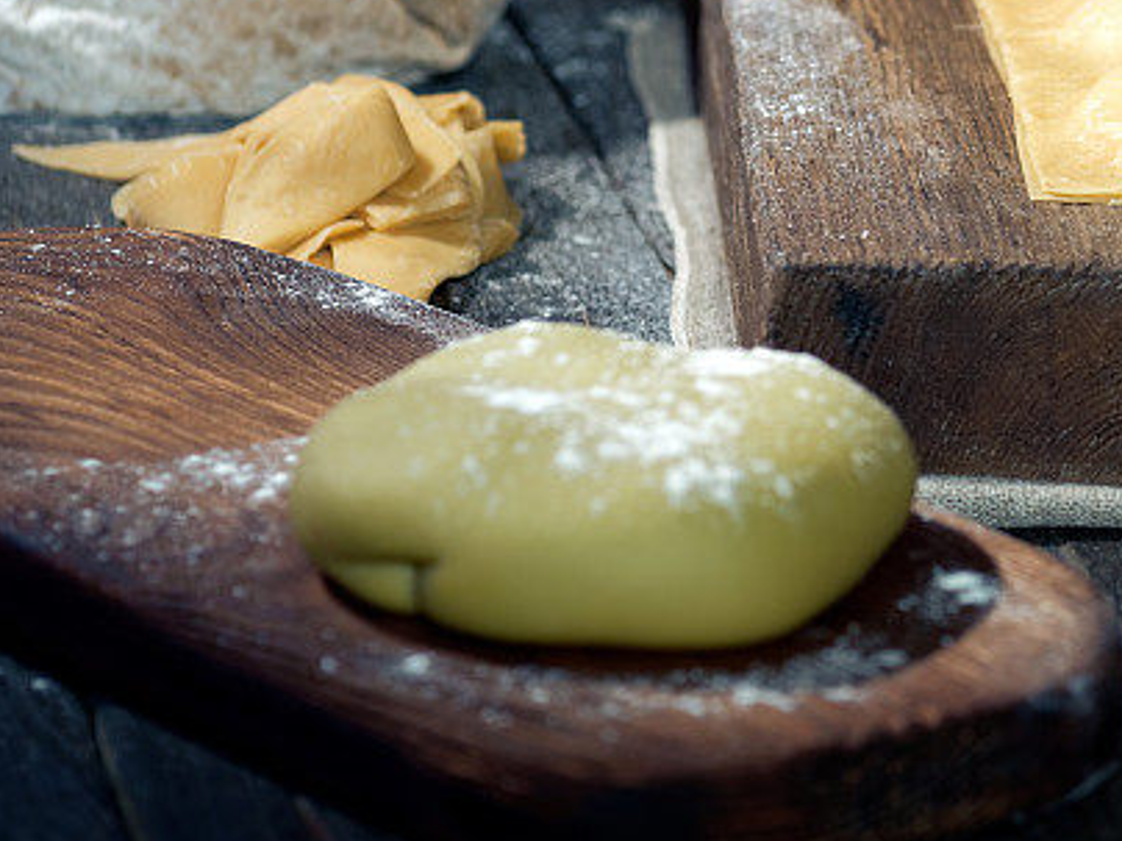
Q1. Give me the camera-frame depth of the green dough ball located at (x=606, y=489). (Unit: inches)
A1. ~22.6 inches.

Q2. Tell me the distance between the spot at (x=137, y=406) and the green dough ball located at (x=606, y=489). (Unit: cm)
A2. ~10.5 centimetres.

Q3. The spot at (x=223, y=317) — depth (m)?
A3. ~0.656 metres.

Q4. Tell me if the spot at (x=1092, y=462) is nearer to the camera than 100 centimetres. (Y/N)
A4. Y.

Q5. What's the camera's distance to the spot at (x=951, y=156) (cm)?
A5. ~69.2 centimetres.

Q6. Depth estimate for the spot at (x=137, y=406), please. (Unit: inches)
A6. ~24.9 inches.

